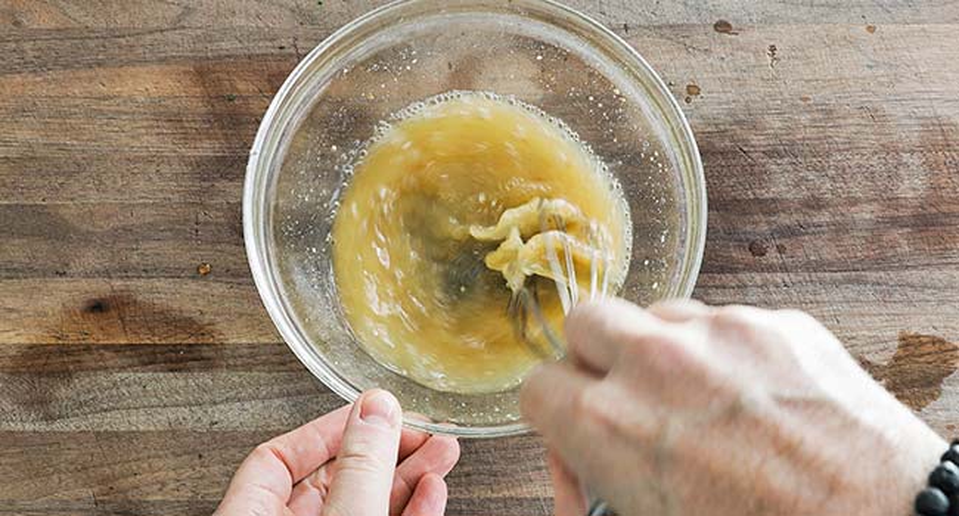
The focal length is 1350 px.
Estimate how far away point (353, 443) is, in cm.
64.8
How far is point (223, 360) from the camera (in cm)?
74.2
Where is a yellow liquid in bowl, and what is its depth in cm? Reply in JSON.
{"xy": [459, 241], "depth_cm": 71.6}
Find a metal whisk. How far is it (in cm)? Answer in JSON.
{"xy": [561, 279], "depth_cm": 66.6}
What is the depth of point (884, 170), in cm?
75.1
